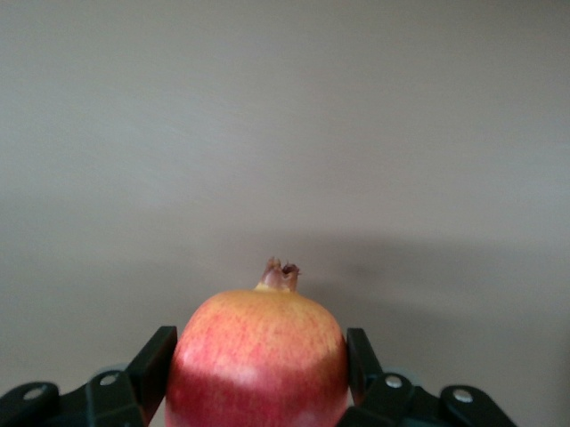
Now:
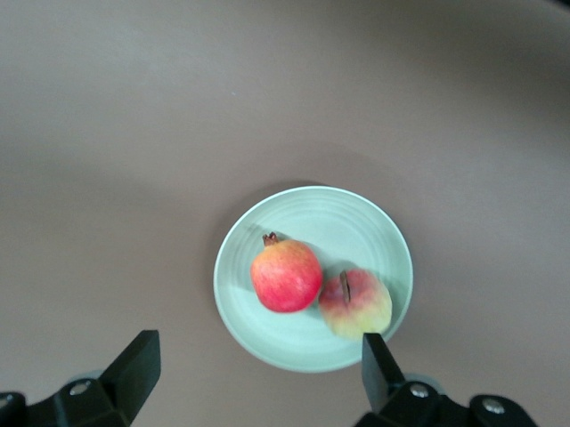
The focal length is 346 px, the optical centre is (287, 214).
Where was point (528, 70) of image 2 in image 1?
out of view
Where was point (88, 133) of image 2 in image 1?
[361, 258]
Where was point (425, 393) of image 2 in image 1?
on the gripper
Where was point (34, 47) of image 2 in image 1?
[270, 157]
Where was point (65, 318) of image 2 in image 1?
out of view
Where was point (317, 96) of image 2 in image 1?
out of view
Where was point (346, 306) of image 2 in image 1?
out of view
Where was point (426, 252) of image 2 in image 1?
out of view
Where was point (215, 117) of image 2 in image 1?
[545, 188]
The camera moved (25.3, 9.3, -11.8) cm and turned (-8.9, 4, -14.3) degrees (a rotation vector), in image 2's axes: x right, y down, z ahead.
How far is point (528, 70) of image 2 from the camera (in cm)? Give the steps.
Match in image 1: out of view, so can't triangulate
Estimated depth ≈ 36.8 cm
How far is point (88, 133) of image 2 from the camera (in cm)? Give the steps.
Match in image 1: (361, 258)
Lens distortion: small
Without the rotation = (361, 258) rotated by (8.9, -4, 14.3) degrees = (329, 218)
Shift in x = 329 - 88 = 241 px
Pixels from centre = 329 - 287 = 42 px
Depth = (focal length * move right - pixels from centre * move ahead) / shift = (346 * 25.3 - 42 * (-11.8)) / 241 = (8753.8 - (-495.6)) / 241 = 9249.4 / 241 = 38.4 cm
